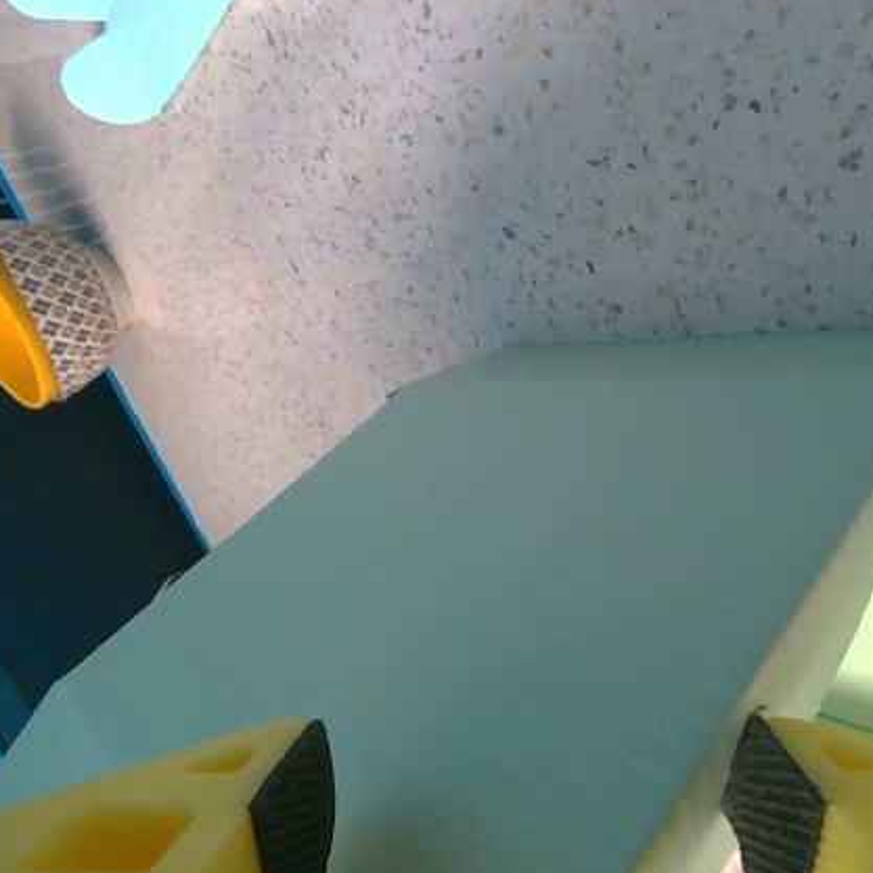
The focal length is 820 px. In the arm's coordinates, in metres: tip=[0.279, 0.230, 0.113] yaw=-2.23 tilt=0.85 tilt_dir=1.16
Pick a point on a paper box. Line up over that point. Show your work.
Paper box: pixel (534, 593)
Going straight down, the gripper lands at: (551, 746)
Error right in the image ≈ -0.024 m
Error up in the image ≈ -0.008 m, ignoring height (the point only appears above the landing spot because of the viewpoint)
Image right, in the arm's axes = (cos(yaw), sin(yaw)) = (cos(-2.23), sin(-2.23)) = (-0.612, -0.790)
Image up, in the arm's axes = (-sin(yaw), cos(yaw)) = (0.790, -0.612)
Move = error right · image right + error up · image up = -0.024 · (-0.612, -0.790) + (-0.008) · (0.790, -0.612) = (0.008, 0.024) m
New position = tip + move = (0.279, 0.230) + (0.008, 0.024) = (0.287, 0.254) m
Distance to move = √(0.008² + 0.024²) = 0.025 m
Already lined up (within 0.02 m)? 0.025 ≥ 0.02, so no
